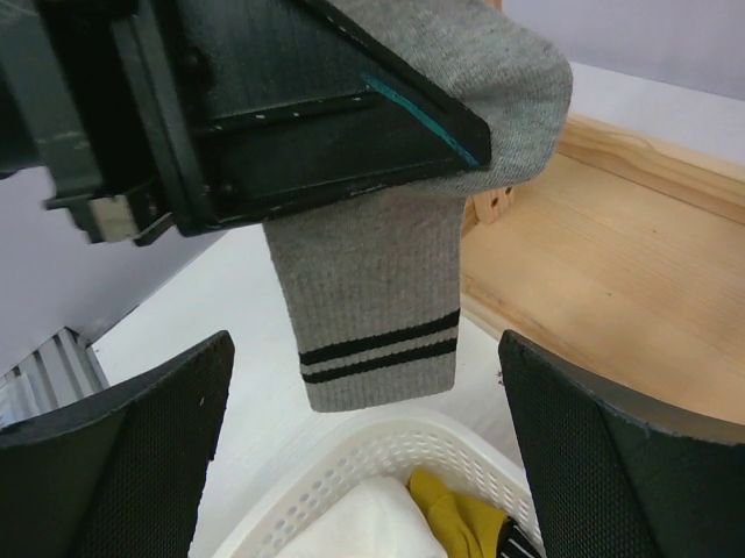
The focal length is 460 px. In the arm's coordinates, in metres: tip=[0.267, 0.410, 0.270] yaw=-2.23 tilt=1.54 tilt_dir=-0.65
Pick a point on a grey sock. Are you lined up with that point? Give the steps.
Grey sock: at (368, 266)
Going straight down, the gripper lands at: (460, 500)
Offset right in the picture ≈ 0.003 m
Offset up in the picture ≈ 0.029 m
Picture right, in the arm's axes = (cos(yaw), sin(yaw)) = (cos(-2.23), sin(-2.23)) = (-0.612, -0.790)
Picture up, in the arm's axes = (-sin(yaw), cos(yaw)) = (0.790, -0.612)
Move = offset right · picture right + offset up · picture up = 0.003 · (-0.612, -0.790) + 0.029 · (0.790, -0.612) = (0.021, -0.020) m
Target = tip + move = (0.267, 0.410) + (0.021, -0.020) = (0.288, 0.390) m
Length of the move = √(0.021² + (-0.020)²) = 0.029 m
Lined up (within 0.02 m)? 0.029 ≥ 0.02, so no
